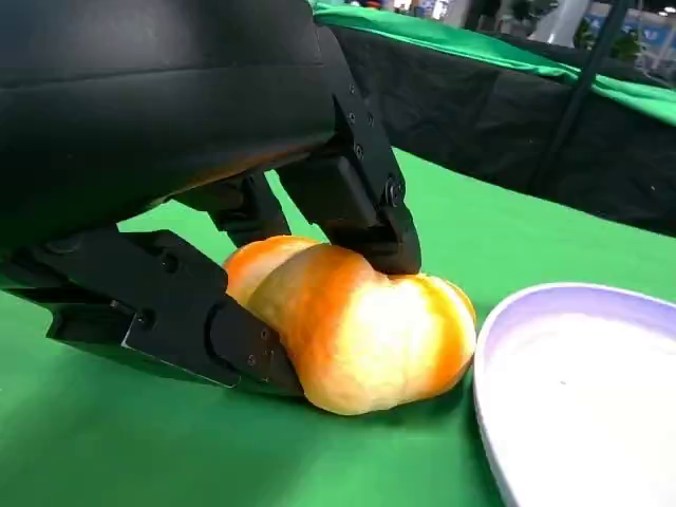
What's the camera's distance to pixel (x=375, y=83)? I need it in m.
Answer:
0.820
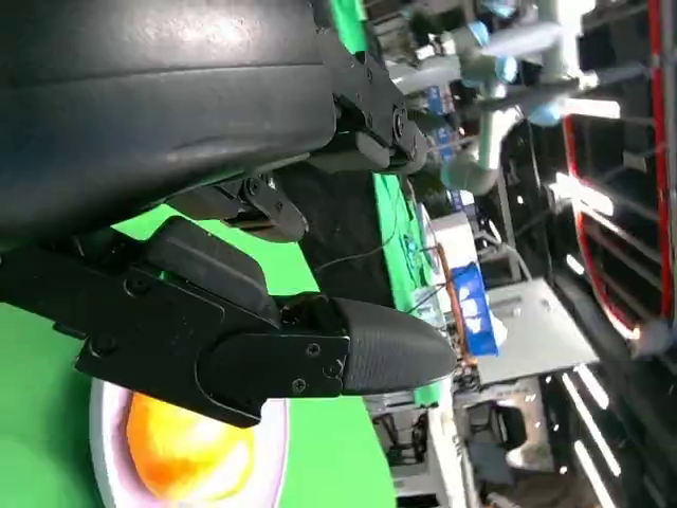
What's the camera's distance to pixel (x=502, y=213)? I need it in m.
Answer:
5.983
